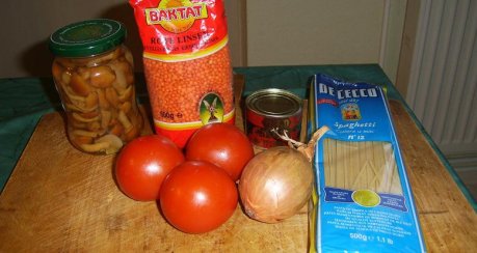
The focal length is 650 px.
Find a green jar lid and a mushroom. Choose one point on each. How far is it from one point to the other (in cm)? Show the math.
Green jar lid: at (87, 37), depth ~ 59.5 cm
Mushroom: at (104, 144), depth ~ 64.5 cm
Offset in the image plane ~ 10.0 cm
Depth offset = 64.5 - 59.5 = 5.0 cm
Total distance = sqrt(offset in the image plane**2 + depth offset**2) = sqrt(10.0**2 + 5.0**2) = 11.2 cm
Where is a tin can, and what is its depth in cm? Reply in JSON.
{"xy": [272, 116], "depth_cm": 62.1}
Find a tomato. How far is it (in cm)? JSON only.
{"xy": [197, 197], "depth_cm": 53.2}
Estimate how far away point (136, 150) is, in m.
0.570
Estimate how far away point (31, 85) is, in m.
0.843
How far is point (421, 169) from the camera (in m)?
0.630
